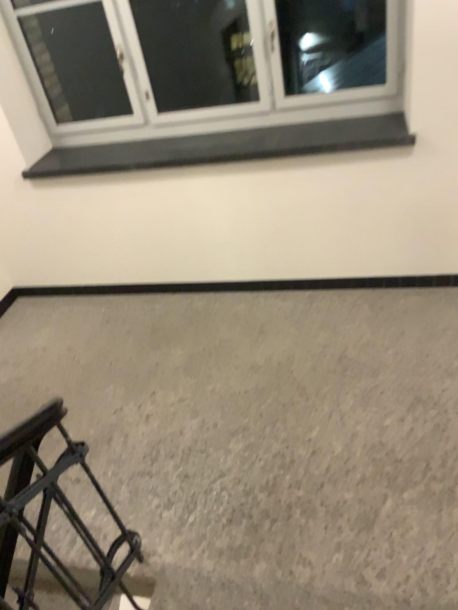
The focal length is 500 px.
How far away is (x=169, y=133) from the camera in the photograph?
3.20m

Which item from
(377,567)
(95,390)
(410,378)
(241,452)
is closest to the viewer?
(377,567)

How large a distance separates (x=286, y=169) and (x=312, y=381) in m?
1.21

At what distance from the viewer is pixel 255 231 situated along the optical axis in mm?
3180

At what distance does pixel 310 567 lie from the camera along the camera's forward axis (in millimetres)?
1957

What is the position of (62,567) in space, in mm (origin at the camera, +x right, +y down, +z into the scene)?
(-553, 897, 1676)

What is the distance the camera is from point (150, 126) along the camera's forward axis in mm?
3244

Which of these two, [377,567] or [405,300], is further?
[405,300]

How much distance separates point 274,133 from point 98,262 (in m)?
1.52

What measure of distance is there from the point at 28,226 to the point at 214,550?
2.52 metres

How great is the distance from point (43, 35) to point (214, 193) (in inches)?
64.3

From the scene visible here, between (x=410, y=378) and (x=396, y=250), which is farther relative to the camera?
(x=396, y=250)

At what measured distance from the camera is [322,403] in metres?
2.60

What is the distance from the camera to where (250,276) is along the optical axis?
338 cm

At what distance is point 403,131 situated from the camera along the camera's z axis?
276cm

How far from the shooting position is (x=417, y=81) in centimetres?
253

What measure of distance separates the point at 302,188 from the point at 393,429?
1428 millimetres

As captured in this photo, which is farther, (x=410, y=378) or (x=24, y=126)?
(x=24, y=126)

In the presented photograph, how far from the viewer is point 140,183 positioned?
10.3 ft

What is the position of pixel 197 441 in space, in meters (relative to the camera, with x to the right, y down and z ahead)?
(-0.15, 0.72, 2.55)

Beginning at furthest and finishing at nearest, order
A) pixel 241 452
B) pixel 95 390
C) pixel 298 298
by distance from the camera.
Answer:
pixel 298 298 > pixel 95 390 > pixel 241 452

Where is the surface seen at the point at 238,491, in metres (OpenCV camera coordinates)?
(0.05, 0.87, 2.28)

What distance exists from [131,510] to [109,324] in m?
1.50
